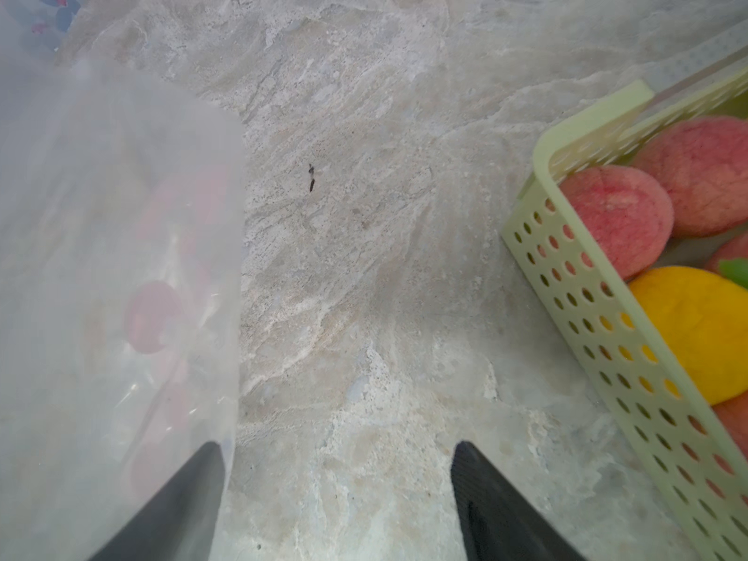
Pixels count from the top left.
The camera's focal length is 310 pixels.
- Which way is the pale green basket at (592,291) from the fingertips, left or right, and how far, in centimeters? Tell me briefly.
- Looks like 12.5 cm right.
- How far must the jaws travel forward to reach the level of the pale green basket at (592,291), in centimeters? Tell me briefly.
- 7.7 cm more.
